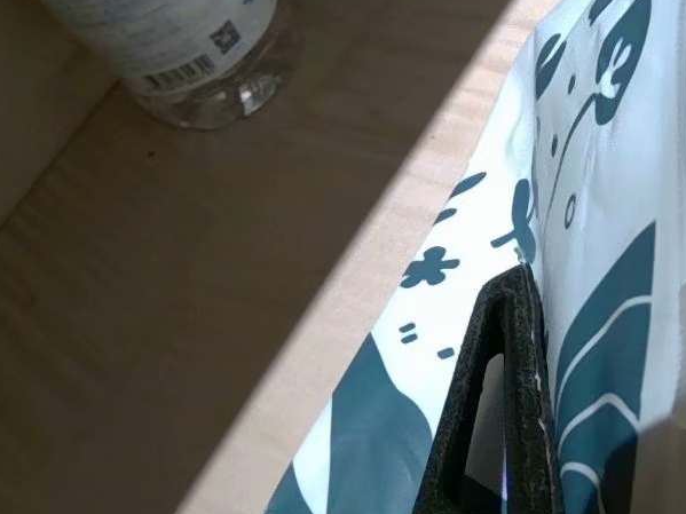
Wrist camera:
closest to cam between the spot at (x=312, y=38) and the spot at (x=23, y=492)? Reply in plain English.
Looking at the spot at (x=312, y=38) and the spot at (x=23, y=492), what sits nearer the lens is the spot at (x=23, y=492).
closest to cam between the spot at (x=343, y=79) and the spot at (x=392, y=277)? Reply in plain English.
Looking at the spot at (x=343, y=79) and the spot at (x=392, y=277), what sits nearer the lens is the spot at (x=392, y=277).
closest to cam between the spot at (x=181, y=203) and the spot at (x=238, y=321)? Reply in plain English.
Looking at the spot at (x=181, y=203) and the spot at (x=238, y=321), what sits nearer the lens is the spot at (x=238, y=321).
